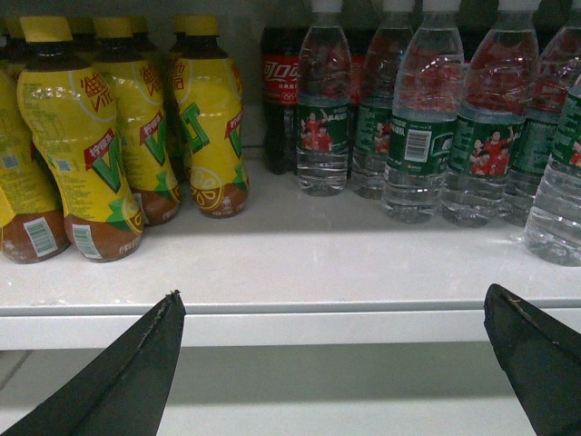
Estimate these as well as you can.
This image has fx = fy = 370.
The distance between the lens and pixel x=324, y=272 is 13.3 inches.
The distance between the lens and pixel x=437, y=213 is 16.8 inches.
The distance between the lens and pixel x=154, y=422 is 3.3 inches.
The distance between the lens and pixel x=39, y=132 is 10.9 inches.
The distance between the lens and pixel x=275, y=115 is 19.1 inches.
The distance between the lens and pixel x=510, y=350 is 3.5 inches.
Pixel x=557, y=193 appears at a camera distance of 12.7 inches.
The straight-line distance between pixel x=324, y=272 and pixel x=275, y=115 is 9.7 inches.
